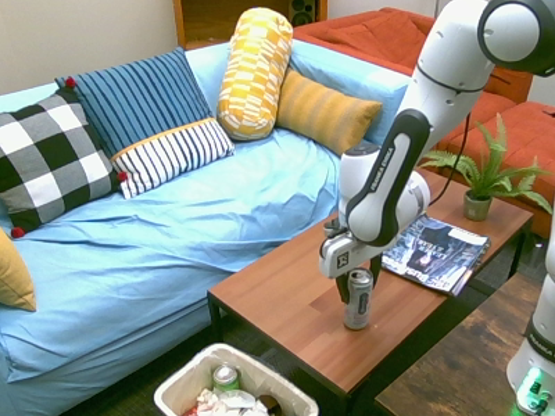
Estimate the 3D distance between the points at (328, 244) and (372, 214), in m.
0.177
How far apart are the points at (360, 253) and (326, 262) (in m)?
0.082
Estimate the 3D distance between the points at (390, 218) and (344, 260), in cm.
21.5
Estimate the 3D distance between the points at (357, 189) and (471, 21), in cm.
36.6
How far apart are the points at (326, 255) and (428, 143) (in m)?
0.332
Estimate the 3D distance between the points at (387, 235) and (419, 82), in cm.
25.1
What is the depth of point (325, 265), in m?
1.087
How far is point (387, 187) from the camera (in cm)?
89.0
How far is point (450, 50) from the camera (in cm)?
78.2
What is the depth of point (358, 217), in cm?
93.4
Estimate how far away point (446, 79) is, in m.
0.804
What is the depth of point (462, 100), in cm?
82.1
